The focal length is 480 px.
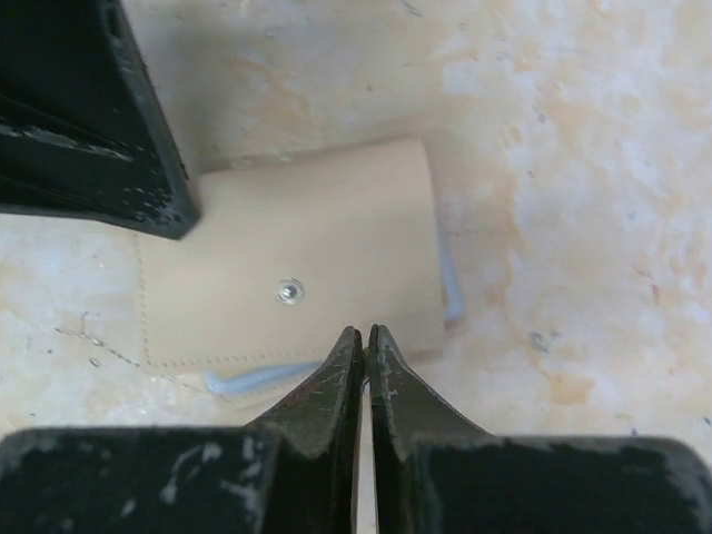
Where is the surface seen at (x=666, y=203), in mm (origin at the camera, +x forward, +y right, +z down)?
(193, 130, -27)

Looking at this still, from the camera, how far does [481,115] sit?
18.4 centimetres

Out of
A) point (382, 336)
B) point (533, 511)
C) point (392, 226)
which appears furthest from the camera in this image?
point (392, 226)

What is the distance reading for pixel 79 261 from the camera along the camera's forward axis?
7.08 inches

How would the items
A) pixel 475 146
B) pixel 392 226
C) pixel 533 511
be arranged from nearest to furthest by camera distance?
pixel 533 511
pixel 392 226
pixel 475 146

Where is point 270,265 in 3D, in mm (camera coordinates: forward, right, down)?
(164, -28, -1)

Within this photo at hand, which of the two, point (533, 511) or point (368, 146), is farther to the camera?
point (368, 146)

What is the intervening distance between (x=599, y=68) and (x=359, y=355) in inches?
6.06

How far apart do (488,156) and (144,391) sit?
160 mm

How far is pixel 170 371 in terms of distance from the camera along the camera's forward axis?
6.56 inches

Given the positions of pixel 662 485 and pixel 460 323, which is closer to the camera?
pixel 662 485

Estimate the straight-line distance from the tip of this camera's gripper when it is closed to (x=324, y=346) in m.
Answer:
0.023

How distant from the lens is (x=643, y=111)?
18.9cm

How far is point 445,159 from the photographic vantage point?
0.607 feet

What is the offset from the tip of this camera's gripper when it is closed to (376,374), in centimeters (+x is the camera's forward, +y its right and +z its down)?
(-4.4, 0.1, 0.2)

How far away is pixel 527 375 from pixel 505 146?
94mm

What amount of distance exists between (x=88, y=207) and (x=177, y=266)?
0.034 m

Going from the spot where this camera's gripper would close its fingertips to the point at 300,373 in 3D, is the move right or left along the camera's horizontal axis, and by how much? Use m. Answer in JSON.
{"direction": "left", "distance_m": 0.024}

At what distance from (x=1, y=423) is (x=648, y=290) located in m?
0.260

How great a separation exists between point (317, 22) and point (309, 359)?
0.401 ft

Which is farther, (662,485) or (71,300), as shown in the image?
(71,300)

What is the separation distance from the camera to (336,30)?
0.178 metres

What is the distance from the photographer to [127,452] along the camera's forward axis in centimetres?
3.3

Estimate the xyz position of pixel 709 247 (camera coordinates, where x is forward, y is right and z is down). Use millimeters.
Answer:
(196, 151, -8)

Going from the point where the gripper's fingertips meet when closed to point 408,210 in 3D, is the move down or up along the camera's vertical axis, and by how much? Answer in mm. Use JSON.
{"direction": "up", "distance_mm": 41}

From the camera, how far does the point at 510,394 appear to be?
19.6cm

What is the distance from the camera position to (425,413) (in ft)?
0.272
